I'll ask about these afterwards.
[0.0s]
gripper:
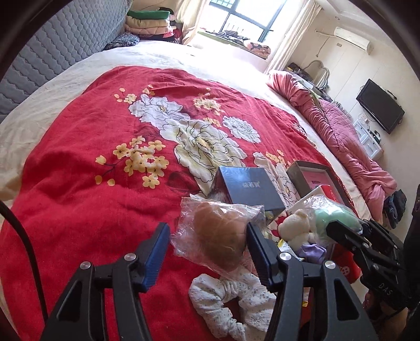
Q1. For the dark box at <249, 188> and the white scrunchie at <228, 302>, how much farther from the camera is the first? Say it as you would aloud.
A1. fifty millimetres

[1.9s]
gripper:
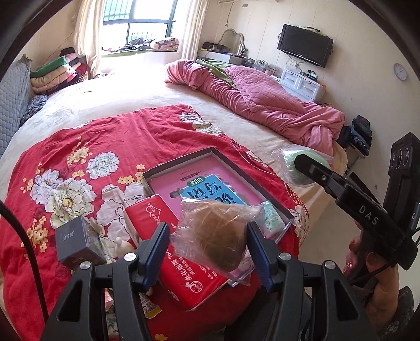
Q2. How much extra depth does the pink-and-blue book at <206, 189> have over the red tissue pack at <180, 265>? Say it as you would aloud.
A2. two hundred three millimetres

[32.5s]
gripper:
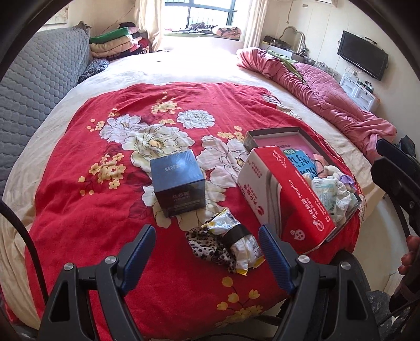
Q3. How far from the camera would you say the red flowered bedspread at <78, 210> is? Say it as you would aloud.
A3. two hundred twenty-four millimetres

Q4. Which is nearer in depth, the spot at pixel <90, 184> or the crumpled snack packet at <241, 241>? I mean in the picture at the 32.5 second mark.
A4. the crumpled snack packet at <241, 241>

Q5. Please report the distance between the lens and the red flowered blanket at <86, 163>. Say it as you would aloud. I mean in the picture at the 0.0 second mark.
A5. one hundred eighty millimetres

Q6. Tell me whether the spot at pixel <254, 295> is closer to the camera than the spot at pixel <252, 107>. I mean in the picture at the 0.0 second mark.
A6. yes

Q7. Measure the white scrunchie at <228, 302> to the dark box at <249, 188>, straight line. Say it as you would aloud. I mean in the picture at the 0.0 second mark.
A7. one hundred thirty-nine millimetres

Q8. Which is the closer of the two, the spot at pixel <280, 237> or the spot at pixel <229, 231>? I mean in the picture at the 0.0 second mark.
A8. the spot at pixel <229, 231>

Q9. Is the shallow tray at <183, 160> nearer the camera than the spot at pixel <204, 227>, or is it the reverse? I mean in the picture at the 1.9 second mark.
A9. the spot at pixel <204, 227>

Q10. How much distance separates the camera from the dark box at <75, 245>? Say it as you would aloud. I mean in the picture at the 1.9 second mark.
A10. one hundred eighty-one millimetres

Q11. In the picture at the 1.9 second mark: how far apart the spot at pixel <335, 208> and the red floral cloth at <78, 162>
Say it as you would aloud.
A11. one thousand nine hundred fifteen millimetres

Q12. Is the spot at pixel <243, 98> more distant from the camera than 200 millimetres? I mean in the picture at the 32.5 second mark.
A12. yes

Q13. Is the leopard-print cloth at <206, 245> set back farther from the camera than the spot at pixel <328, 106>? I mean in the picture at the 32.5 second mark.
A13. no

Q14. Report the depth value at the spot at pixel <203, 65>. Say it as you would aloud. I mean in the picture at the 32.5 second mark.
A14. eight hundred sixty-eight millimetres

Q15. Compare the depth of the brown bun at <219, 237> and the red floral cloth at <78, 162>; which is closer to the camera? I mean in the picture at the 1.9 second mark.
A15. the brown bun

